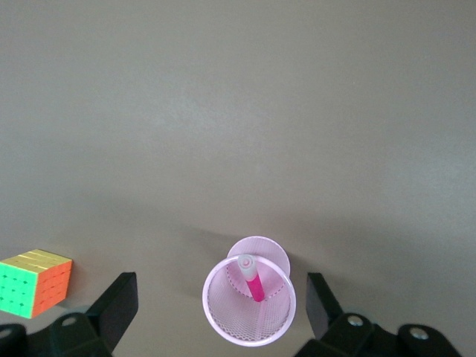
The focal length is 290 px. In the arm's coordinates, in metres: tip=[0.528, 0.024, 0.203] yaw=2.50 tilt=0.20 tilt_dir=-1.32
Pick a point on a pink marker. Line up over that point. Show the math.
Pink marker: at (247, 263)
Spot straight below the gripper: (247, 253)
Offset right in the image ≈ 0.000 m
Offset up in the image ≈ -0.009 m
Image right, in the arm's axes = (cos(yaw), sin(yaw)) = (cos(2.50), sin(2.50)) = (-0.801, 0.598)
Image up, in the arm's axes = (-sin(yaw), cos(yaw)) = (-0.598, -0.801)
Move = offset right · image right + offset up · image up = 0.000 · (-0.801, 0.598) + (-0.009) · (-0.598, -0.801) = (0.005, 0.007) m
New position = tip + move = (0.528, 0.024) + (0.005, 0.007) = (0.533, 0.031) m
Length of the move = √(0.005² + 0.007²) = 0.009 m
Lined up to begin with (within 0.02 m)? 0.009 < 0.02, so yes
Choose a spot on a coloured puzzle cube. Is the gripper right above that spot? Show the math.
Coloured puzzle cube: at (35, 275)
Spot straight below the gripper: (247, 253)
Offset right in the image ≈ -0.271 m
Offset up in the image ≈ -0.041 m
Image right, in the arm's axes = (cos(yaw), sin(yaw)) = (cos(2.50), sin(2.50)) = (-0.801, 0.598)
Image up, in the arm's axes = (-sin(yaw), cos(yaw)) = (-0.598, -0.801)
Move = offset right · image right + offset up · image up = -0.271 · (-0.801, 0.598) + (-0.041) · (-0.598, -0.801) = (0.242, -0.129) m
New position = tip + move = (0.528, 0.024) + (0.242, -0.129) = (0.770, -0.105) m
Length of the move = √(0.242² + (-0.129)²) = 0.274 m
Lined up (within 0.02 m)? 0.274 ≥ 0.02, so no
